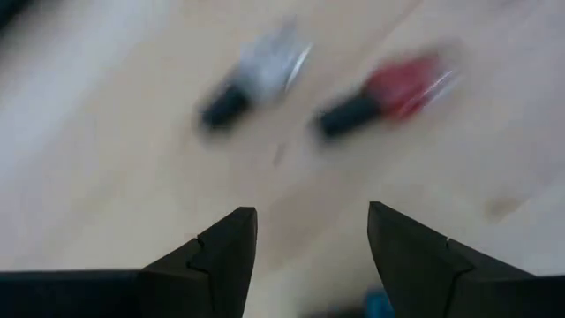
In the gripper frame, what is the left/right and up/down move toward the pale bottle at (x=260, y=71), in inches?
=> left 0.8; up 1.9
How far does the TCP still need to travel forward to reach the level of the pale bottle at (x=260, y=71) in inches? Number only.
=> 1.6
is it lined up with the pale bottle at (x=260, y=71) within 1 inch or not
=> No
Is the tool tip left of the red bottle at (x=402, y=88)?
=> Yes
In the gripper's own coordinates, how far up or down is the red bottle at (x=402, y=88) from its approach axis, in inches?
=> up 1.7
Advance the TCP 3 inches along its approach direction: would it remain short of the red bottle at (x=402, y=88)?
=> No
